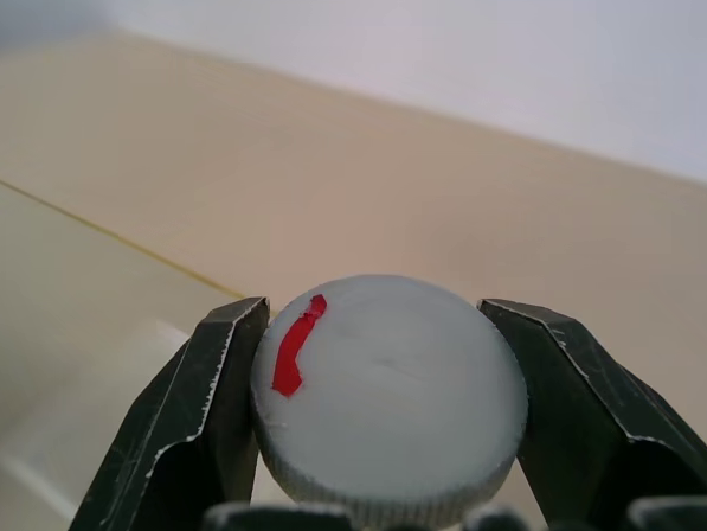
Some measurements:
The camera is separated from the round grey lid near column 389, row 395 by 7.5cm.
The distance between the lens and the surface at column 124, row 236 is 31.9cm.
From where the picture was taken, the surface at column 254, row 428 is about 7.5cm away.
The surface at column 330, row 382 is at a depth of 7.6cm.
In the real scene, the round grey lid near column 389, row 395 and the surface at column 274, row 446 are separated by 1.9cm, point to point.
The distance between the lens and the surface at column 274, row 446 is 6.9cm.
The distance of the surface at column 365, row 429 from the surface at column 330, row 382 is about 1.0cm.
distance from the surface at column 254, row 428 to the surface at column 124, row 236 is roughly 28.7cm
